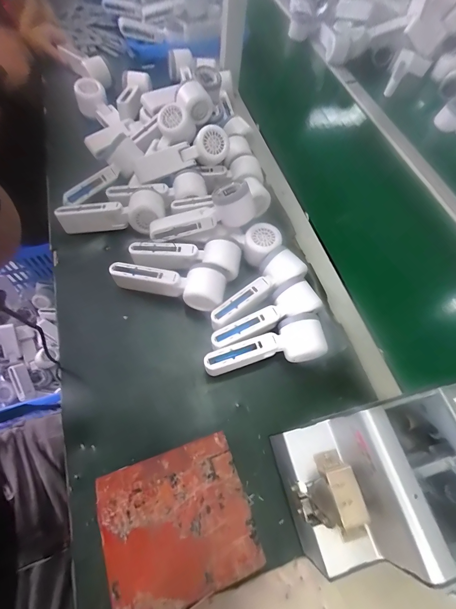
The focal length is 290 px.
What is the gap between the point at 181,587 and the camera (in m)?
0.273

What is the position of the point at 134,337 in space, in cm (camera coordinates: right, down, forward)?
(-13.3, 4.7, 41.8)

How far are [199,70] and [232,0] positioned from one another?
0.533ft

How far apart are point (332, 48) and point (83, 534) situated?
43.70 inches

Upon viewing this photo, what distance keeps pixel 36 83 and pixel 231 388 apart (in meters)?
0.566

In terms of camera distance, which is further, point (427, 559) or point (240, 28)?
point (240, 28)

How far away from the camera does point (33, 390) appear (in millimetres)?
816

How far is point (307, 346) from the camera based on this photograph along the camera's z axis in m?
0.384

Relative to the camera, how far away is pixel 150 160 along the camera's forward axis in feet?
1.577

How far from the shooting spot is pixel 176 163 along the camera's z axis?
1.610ft

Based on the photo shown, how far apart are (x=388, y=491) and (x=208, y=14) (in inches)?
37.07

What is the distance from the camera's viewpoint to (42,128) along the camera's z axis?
56.9 centimetres

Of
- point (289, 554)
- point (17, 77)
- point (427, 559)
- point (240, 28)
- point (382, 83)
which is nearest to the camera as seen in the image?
point (427, 559)

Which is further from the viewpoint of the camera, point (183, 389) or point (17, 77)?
point (17, 77)

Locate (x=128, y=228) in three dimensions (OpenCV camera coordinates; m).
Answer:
(-0.161, -0.123, 0.473)

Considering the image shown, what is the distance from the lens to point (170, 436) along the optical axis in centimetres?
37.1

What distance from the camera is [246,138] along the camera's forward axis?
55.9 cm

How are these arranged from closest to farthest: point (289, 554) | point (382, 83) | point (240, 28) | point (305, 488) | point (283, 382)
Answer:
point (305, 488) < point (289, 554) < point (283, 382) < point (240, 28) < point (382, 83)

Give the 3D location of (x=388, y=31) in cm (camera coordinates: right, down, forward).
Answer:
(41.6, -70.5, 75.9)

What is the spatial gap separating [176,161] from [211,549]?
0.521 m

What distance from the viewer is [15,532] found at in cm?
37.0

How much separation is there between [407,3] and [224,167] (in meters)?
0.863

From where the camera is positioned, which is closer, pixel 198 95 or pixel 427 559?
pixel 427 559
